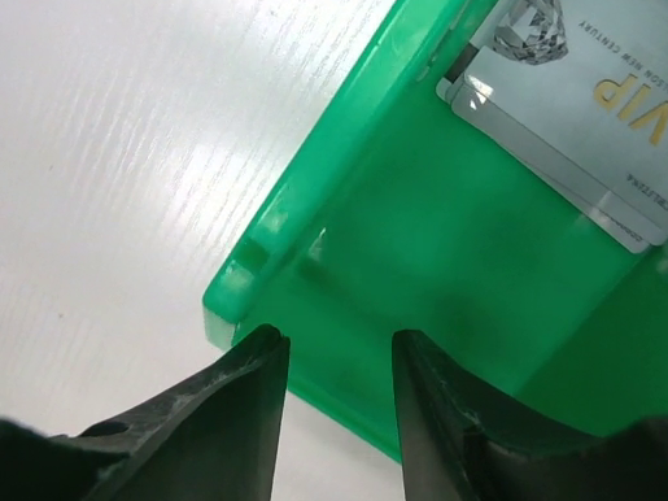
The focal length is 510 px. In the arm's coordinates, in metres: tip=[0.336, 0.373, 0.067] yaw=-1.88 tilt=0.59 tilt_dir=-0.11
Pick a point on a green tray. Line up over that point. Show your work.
Green tray: at (454, 287)
Where the gripper would land: (352, 293)
Offset right in the image ≈ 0.037 m
Offset up in the image ≈ 0.003 m
Image right, in the arm's axes = (cos(yaw), sin(yaw)) = (cos(-1.88), sin(-1.88)) = (-0.304, -0.953)
Image up, in the arm's axes = (-sin(yaw), cos(yaw)) = (0.953, -0.304)
Move = offset right × image right + offset up × image up = 0.037 × (-0.304, -0.953) + 0.003 × (0.953, -0.304) = (-0.008, -0.036) m
Goal = tip + move = (0.336, 0.373) + (-0.008, -0.036) = (0.328, 0.337) m
Length of the move = √((-0.008)² + (-0.036)²) = 0.037 m
Lined up before moving (within 0.02 m)? 0.037 ≥ 0.02, so no
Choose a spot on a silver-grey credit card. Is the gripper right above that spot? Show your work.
Silver-grey credit card: at (597, 94)
Where the gripper would land: (352, 293)
Offset right in the image ≈ 0.075 m
Offset up in the image ≈ 0.069 m
Image right, in the arm's axes = (cos(yaw), sin(yaw)) = (cos(-1.88), sin(-1.88)) = (-0.304, -0.953)
Image up, in the arm's axes = (-sin(yaw), cos(yaw)) = (0.953, -0.304)
Move = offset right × image right + offset up × image up = 0.075 × (-0.304, -0.953) + 0.069 × (0.953, -0.304) = (0.043, -0.092) m
Goal = tip + move = (0.336, 0.373) + (0.043, -0.092) = (0.379, 0.281) m
Length of the move = √(0.043² + (-0.092)²) = 0.102 m
Lined up (within 0.02 m)? 0.102 ≥ 0.02, so no
